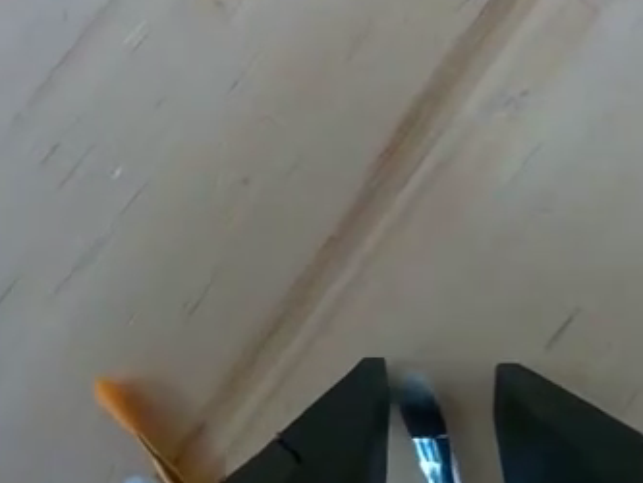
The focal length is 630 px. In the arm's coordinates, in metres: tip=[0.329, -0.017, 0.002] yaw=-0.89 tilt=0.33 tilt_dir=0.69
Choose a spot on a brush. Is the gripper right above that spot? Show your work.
Brush: pixel (433, 476)
Going straight down, the gripper lands at: (443, 387)
Offset right in the picture ≈ -0.002 m
Offset up in the picture ≈ -0.015 m
Picture right, in the arm's axes = (cos(yaw), sin(yaw)) = (cos(-0.89), sin(-0.89)) = (0.629, -0.777)
Picture up, in the arm's axes = (-sin(yaw), cos(yaw)) = (0.777, 0.629)
Move = offset right × picture right + offset up × picture up = -0.002 × (0.629, -0.777) + (-0.015) × (0.777, 0.629) = (-0.013, -0.008) m
Goal = tip + move = (0.329, -0.017) + (-0.013, -0.008) = (0.316, -0.025) m
Length of the move = √((-0.013)² + (-0.008)²) = 0.015 m
Lined up (within 0.02 m)? 0.015 < 0.02, so yes
